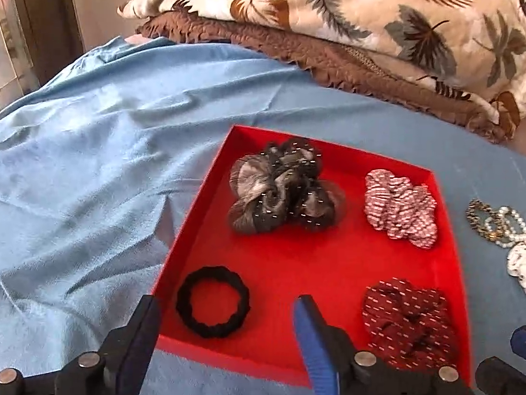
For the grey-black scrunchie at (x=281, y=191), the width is 3.3 inches.
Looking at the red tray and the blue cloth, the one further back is the blue cloth.
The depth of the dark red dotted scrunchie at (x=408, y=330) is 6.4 inches.
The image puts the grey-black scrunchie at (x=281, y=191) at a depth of 8.8 inches.
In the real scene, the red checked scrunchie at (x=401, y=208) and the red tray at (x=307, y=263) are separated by 4.2 inches, point to point.
